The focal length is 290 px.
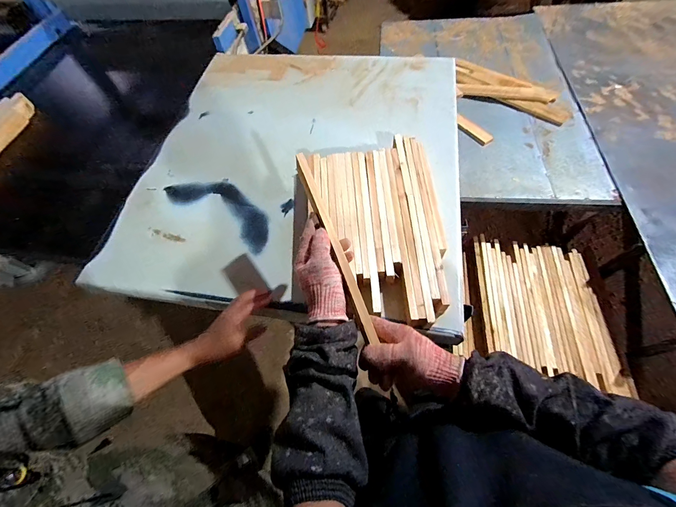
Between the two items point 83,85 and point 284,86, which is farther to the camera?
point 83,85

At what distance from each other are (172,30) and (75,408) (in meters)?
1.542

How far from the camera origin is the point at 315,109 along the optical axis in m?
0.859

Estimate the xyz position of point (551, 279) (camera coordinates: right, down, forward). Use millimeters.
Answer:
(709, 87, 974)

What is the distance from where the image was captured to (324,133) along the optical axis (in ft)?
2.679

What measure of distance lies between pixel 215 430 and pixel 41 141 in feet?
3.339

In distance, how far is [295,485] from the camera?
332mm

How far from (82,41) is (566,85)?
2.081 meters

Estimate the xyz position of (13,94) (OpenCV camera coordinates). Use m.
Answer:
(-1.123, -0.551, 1.013)

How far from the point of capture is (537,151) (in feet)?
3.417

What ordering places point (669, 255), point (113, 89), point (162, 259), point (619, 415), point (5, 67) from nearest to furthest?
point (619, 415) → point (162, 259) → point (669, 255) → point (5, 67) → point (113, 89)

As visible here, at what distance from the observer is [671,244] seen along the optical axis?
2.758ft

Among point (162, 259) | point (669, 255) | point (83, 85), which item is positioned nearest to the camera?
point (162, 259)

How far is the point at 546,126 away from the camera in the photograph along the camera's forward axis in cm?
107.9

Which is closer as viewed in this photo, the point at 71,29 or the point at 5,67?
the point at 5,67

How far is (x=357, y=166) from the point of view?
68.9cm

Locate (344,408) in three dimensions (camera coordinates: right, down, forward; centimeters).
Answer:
(0.8, 19.8, 37.3)

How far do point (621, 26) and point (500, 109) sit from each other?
0.952m

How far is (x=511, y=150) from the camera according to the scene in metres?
1.060

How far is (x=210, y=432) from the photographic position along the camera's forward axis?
69.1 centimetres

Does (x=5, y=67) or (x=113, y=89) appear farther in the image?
(x=113, y=89)

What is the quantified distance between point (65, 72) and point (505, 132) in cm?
177.7

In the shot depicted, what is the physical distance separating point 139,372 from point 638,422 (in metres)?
0.668
